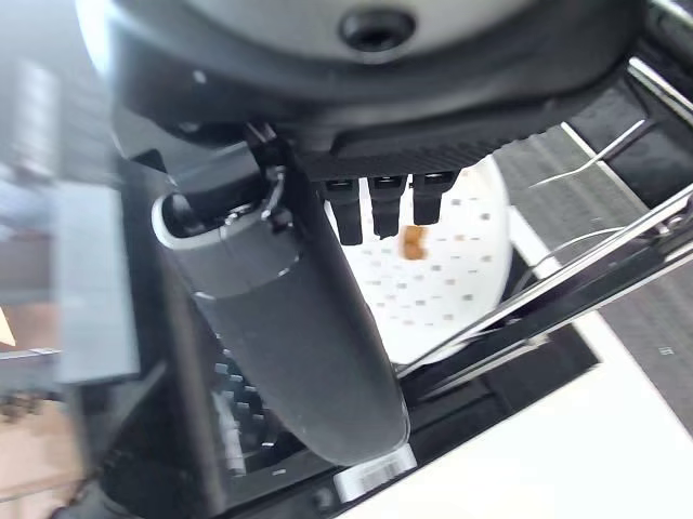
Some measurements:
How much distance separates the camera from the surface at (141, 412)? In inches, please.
Roughly 5.2 inches.

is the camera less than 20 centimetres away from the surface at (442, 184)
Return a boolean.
True

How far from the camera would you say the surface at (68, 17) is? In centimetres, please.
Roughly 23.1 centimetres.

